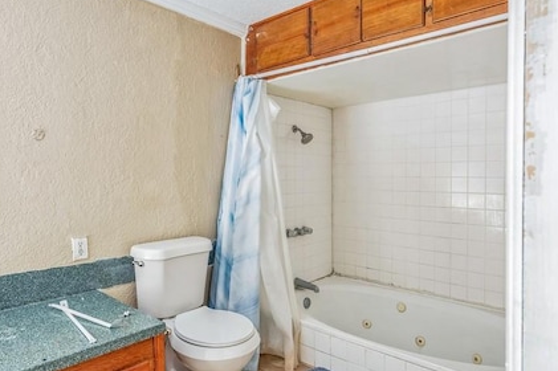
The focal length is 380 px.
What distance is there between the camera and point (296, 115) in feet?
9.94

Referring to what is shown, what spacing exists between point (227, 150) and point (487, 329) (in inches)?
79.3

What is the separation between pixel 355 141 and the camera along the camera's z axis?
3.23 metres

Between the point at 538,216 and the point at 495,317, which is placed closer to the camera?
the point at 538,216

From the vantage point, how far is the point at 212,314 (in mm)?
2141

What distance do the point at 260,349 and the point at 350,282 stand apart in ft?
3.13

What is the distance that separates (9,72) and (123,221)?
87 centimetres

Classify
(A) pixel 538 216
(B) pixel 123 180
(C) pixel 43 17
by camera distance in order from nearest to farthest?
(A) pixel 538 216, (C) pixel 43 17, (B) pixel 123 180

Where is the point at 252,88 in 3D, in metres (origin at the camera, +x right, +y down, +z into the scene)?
(-0.18, -0.64, 2.46)

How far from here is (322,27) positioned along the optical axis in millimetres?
2156

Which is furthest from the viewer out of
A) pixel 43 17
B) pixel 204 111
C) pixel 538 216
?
pixel 204 111

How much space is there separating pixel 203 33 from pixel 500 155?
2.07m

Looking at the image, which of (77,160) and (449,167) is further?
(449,167)

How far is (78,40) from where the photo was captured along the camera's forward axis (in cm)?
180

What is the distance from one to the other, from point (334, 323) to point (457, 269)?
0.99m

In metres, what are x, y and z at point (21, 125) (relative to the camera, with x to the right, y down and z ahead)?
(-1.14, -0.27, 1.65)

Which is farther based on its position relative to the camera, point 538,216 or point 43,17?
point 43,17

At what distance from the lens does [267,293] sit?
8.18 ft

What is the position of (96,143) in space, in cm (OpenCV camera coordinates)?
(-92, -21, 188)

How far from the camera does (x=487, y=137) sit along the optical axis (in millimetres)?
2574

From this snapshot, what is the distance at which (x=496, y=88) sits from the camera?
2.53 meters

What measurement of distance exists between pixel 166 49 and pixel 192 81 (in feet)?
0.79

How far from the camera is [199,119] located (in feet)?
7.71
